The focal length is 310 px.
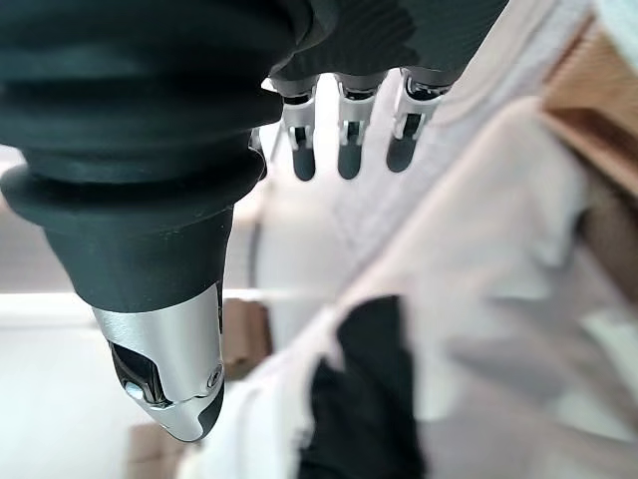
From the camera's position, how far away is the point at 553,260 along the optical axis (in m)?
0.37

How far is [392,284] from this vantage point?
0.42 metres

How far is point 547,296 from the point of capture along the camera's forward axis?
14.02 inches

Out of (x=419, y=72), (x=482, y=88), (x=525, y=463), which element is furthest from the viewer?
(x=482, y=88)

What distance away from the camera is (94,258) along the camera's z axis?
0.161ft

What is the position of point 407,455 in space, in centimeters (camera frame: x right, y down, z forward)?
(10.3, 20.9, 32.3)

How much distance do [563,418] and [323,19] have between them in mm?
388

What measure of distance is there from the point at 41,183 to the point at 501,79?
907mm

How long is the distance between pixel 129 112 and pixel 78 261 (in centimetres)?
2.6

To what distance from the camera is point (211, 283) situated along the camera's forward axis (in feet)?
0.21

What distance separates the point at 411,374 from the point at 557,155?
0.34 meters

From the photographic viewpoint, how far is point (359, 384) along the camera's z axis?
15.21 inches

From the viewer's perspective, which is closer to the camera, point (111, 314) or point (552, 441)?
point (111, 314)

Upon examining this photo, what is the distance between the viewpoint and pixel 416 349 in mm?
361

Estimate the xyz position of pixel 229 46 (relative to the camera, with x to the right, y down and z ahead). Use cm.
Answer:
(-1.2, -3.2, 4.8)

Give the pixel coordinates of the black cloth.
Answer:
(364, 400)

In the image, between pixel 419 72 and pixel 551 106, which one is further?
pixel 551 106

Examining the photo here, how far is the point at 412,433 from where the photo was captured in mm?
334
